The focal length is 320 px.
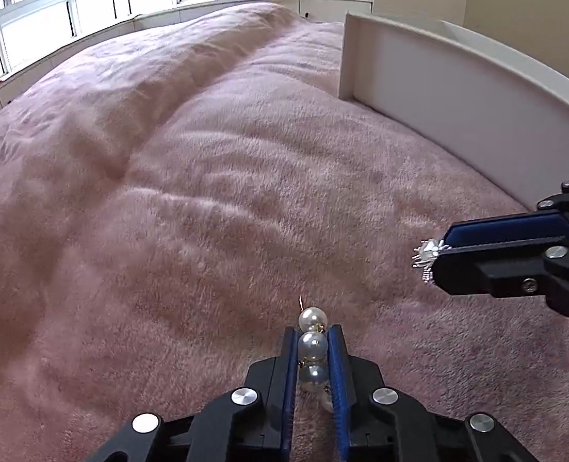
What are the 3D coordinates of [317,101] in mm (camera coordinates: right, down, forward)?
(29, -120, 276)

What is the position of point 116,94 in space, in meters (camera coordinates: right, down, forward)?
(-0.171, -0.141, 0.269)

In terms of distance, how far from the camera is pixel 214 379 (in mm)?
116

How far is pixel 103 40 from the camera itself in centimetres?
138.7

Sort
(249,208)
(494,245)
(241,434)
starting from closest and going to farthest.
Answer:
(241,434) → (494,245) → (249,208)

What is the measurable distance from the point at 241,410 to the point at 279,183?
0.146 m

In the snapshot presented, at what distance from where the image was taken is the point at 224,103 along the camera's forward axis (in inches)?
10.37

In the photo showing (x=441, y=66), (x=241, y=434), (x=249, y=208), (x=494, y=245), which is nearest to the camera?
(x=241, y=434)

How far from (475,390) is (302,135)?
0.202 m

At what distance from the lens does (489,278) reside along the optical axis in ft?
0.293

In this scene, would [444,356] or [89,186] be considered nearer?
[444,356]

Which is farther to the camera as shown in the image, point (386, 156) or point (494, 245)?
point (386, 156)

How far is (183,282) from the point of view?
0.147 metres

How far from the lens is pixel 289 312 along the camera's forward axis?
0.462 feet

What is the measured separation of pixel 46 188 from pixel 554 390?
34.8 cm

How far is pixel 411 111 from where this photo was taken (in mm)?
267

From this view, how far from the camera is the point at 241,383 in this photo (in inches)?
4.59

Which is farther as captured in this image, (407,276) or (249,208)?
(249,208)

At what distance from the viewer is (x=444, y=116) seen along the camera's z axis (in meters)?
0.238

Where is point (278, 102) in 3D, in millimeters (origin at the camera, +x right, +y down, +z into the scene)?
(-7, -114, 264)

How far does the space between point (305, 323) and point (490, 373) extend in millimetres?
96

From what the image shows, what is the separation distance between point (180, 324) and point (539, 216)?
158mm

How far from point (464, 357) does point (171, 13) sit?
6.959 ft
